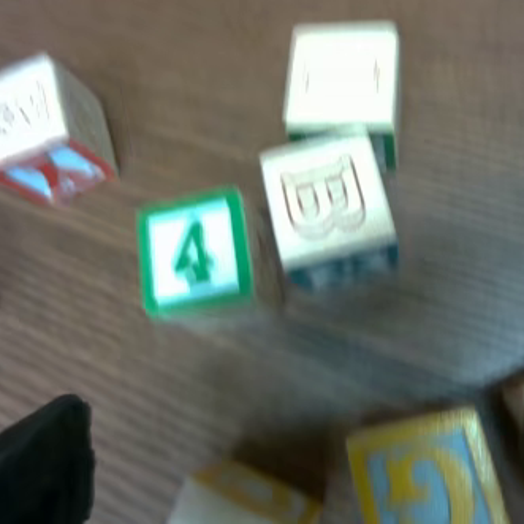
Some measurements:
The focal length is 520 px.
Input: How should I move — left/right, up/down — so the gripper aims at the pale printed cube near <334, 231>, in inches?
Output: Right: 0.2 in, up: 0.8 in.
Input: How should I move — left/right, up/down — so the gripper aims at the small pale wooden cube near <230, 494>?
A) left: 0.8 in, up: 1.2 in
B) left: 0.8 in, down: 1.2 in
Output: B) left: 0.8 in, down: 1.2 in
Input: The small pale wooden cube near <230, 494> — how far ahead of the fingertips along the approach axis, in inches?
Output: 0.4 in.
